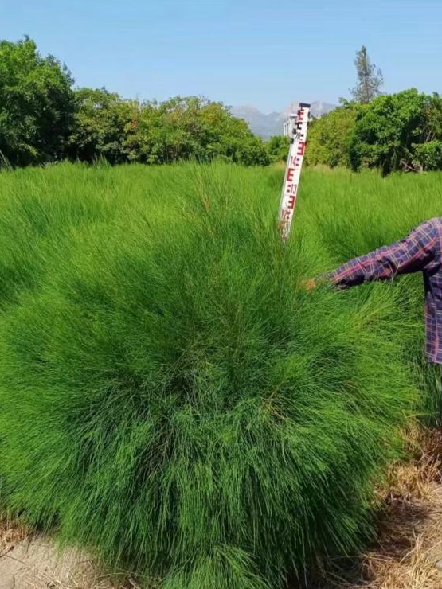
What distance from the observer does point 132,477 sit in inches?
78.9

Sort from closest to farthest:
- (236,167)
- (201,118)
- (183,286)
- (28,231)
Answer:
(183,286) < (28,231) < (236,167) < (201,118)

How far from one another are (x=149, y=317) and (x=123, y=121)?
24660 mm

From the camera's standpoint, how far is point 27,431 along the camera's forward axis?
7.12ft

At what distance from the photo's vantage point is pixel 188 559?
83.0 inches

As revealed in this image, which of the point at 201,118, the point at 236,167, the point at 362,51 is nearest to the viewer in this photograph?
the point at 236,167

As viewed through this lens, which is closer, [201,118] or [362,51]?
[201,118]

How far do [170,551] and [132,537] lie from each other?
0.14 m

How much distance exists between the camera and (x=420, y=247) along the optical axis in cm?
218

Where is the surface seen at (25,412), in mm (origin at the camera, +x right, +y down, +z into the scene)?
(-645, 388, 2153)

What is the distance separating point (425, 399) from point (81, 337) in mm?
2001

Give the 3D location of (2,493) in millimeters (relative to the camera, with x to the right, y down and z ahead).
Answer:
(-969, 880, 2918)

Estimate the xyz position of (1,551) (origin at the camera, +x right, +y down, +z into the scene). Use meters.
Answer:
(-0.98, 1.14, 2.93)

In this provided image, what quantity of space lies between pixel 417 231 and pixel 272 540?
1.12 meters

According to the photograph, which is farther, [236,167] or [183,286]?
[236,167]

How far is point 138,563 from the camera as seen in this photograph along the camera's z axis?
2254mm

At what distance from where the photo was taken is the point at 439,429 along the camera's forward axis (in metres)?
3.44

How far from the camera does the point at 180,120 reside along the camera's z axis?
2493 cm

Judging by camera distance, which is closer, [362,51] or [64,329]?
[64,329]

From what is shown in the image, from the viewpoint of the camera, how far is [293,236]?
2442 mm

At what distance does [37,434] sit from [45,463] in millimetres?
97

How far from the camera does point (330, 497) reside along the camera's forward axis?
216 cm

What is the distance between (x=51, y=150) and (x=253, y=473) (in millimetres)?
23816
